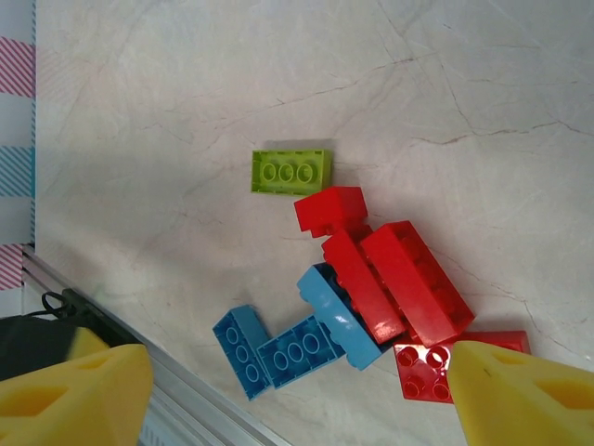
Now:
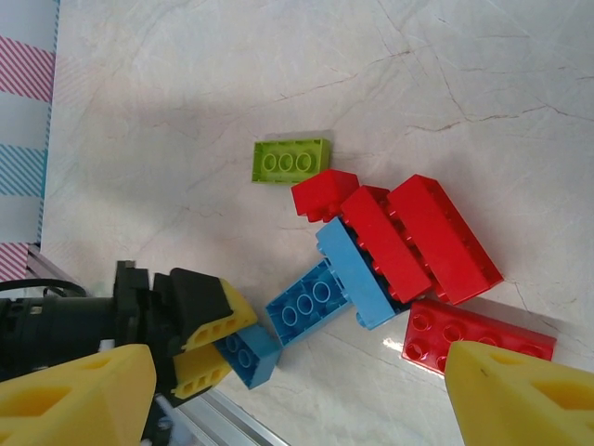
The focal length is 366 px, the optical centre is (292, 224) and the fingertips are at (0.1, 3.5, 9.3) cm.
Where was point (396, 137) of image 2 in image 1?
[401, 148]
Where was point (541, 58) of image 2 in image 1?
[553, 70]
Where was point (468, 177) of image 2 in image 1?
[475, 193]
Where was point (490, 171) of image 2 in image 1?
[498, 187]
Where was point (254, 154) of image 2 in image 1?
[253, 163]
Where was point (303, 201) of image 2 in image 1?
[306, 217]
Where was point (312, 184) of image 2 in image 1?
[314, 201]
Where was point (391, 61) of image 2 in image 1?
[393, 69]
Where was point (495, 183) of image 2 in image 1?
[504, 200]
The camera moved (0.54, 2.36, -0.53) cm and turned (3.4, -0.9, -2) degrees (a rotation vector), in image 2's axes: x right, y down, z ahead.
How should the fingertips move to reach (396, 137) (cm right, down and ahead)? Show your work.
Match in image 1: (401, 148)
Lens distortion: small
Corrected for the turn = (401, 148) rotated by (-3.4, 0.9, 2) degrees = (408, 174)
Parallax in y = 174 - 137 = 37 px
Pixels from centre = 174 - 224 = -50 px
Depth = (focal length * move down - pixels from centre * move ahead) / parallax = (366 * 2.36 - (-50) * (-0.53)) / 37 = (863.76 - 26.5) / 37 = 837.26 / 37 = 22.6 cm
Right of the camera = (x - centre x) * depth / focal length = (396 - 292) * 22.6 / 366 = 6.4 cm
Down from the camera = (y - centre y) * depth / focal length = (137 - 224) * 22.6 / 366 = -5.4 cm
From the fingertips = (right, down, depth) - fingertips = (6.4, -5.4, 22.6) - (0.1, 3.5, 9.3) = (6.3, -8.9, 13.3) cm
Between the fingers? no
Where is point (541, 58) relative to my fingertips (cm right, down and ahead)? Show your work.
Match in image 1: (553, 70)
Lens distortion: small
Corrected for the turn = (553, 70) rotated by (-3.4, 0.9, 2) degrees = (561, 102)
Parallax in y = 102 - 58 = 44 px
Pixels from centre = 102 - 224 = -122 px
Depth = (focal length * move down - pixels from centre * move ahead) / parallax = (366 * 2.36 - (-122) * (-0.53)) / 44 = (863.76 - 64.66) / 44 = 799.1 / 44 = 18.2 cm
Right of the camera ≈ 12.5 cm
Down from the camera ≈ -8.4 cm
From the fingertips = (right, down, depth) - fingertips = (12.5, -8.4, 18.2) - (0.1, 3.5, 9.3) = (12.4, -11.9, 8.9) cm
Between the fingers? no
